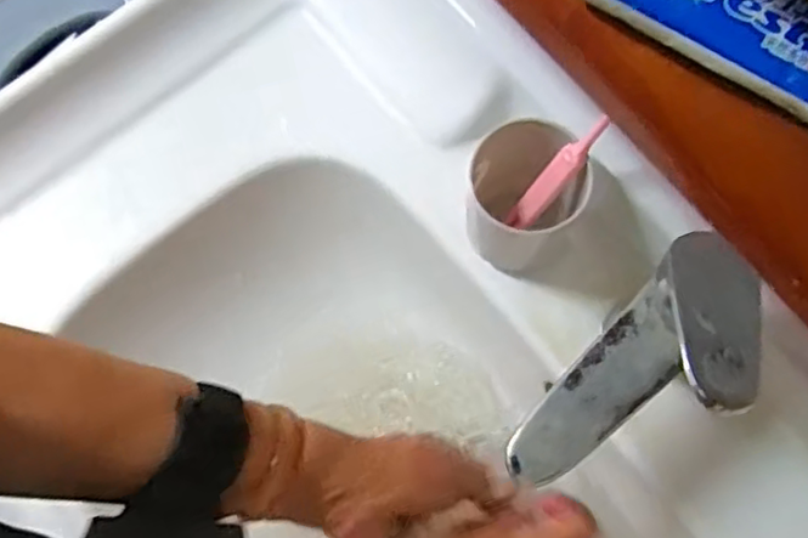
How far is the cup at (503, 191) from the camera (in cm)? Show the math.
Endpoints: (519, 119), (519, 275)
Actual size ≈ 10.0 cm
Size in pixels = 275 − 119 = 156 px
Focal length ≈ 790 px
Depth = focal length × actual size / size in pixels = 790 × 10.0 / 156 = 50.6 cm
